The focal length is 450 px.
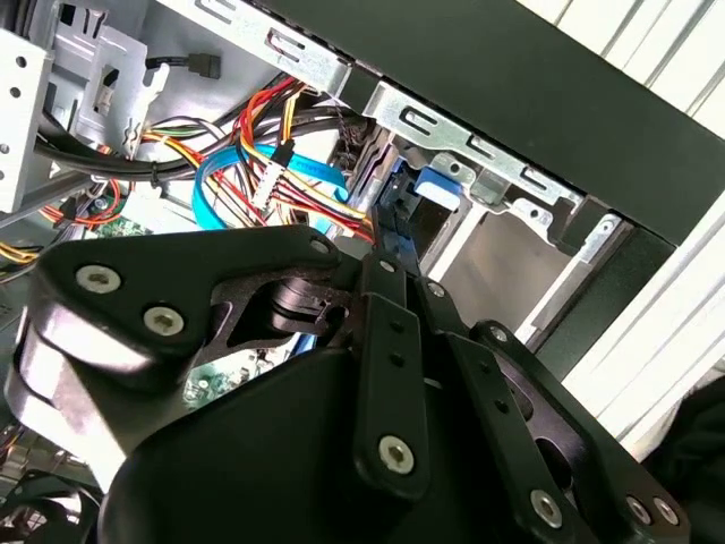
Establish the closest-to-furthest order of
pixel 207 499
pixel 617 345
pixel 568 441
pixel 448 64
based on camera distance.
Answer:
pixel 207 499
pixel 568 441
pixel 448 64
pixel 617 345

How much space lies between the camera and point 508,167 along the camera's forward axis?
150mm

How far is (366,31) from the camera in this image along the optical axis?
12.8 cm

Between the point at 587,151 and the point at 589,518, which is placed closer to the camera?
the point at 589,518

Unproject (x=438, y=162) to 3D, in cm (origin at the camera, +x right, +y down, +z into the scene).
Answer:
(2.8, -3.8, 15.8)

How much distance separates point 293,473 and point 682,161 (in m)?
0.15

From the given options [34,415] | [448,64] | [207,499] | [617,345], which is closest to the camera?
[207,499]

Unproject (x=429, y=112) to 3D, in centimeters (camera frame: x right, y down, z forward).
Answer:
(2.2, -5.0, 14.1)

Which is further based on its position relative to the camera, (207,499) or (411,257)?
(411,257)

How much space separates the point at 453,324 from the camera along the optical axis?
117 mm

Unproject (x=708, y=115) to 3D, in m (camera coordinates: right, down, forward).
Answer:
(0.244, -0.109, 0.311)

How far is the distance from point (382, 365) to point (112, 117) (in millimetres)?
236

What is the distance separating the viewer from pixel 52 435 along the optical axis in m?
0.08

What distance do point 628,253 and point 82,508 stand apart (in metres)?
0.40

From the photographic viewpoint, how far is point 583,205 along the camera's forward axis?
0.511 ft

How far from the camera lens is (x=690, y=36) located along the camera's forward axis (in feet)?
0.95

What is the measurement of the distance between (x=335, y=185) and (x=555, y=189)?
0.10m

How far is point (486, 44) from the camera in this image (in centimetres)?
13.0

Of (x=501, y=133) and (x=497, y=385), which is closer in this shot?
(x=497, y=385)

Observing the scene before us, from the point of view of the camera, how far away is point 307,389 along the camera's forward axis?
3.09 inches

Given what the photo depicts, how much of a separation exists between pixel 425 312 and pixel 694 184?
10.6 centimetres

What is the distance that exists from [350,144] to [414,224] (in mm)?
123

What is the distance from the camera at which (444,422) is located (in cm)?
8.5
